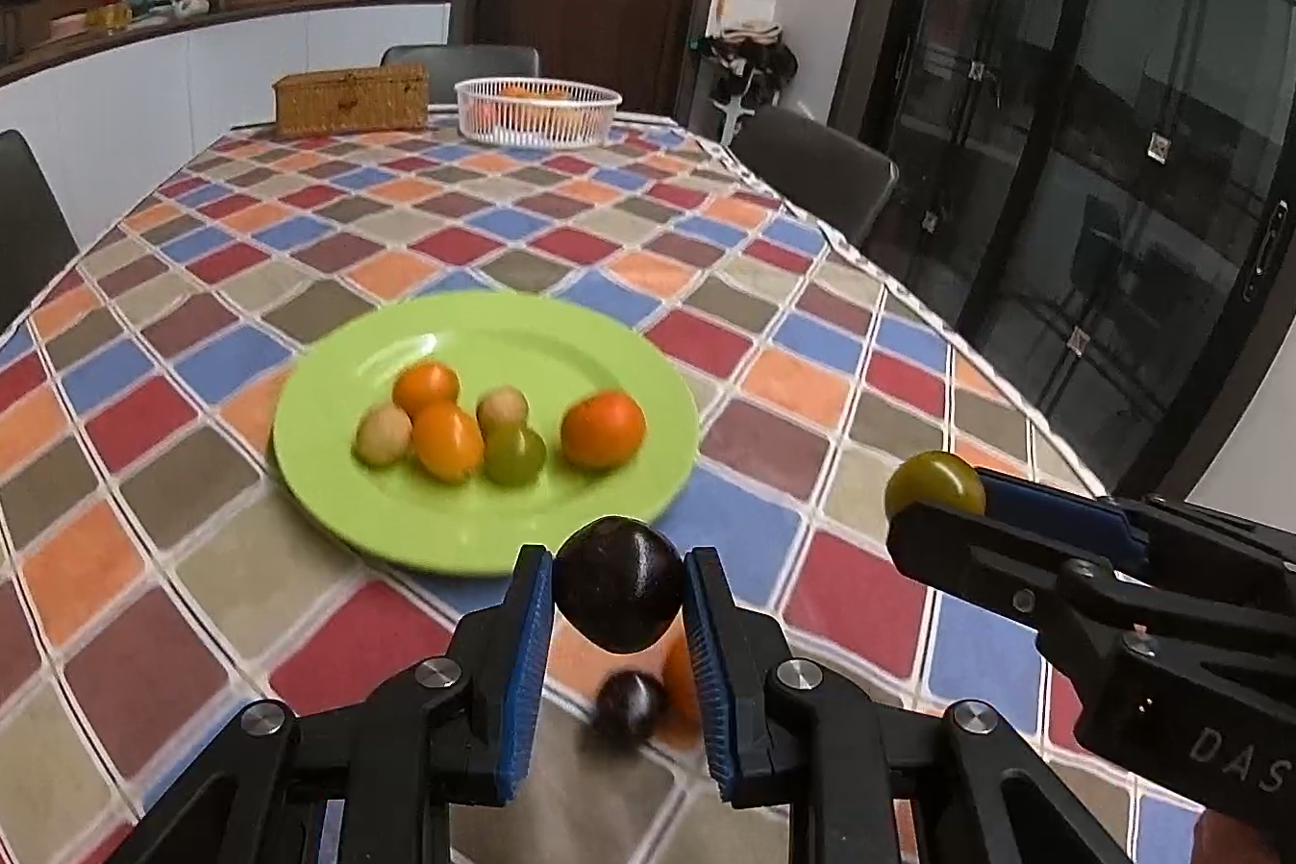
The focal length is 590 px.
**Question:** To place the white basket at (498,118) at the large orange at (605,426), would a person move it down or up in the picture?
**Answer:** Down

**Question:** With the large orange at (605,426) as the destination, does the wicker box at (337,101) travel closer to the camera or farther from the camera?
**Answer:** Closer

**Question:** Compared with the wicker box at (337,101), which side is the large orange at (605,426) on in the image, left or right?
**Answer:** Right

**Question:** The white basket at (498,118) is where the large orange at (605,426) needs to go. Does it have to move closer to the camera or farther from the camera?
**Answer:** Farther

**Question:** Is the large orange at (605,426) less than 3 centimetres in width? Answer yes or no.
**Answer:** No

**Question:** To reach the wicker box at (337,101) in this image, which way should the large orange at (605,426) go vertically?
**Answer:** Up

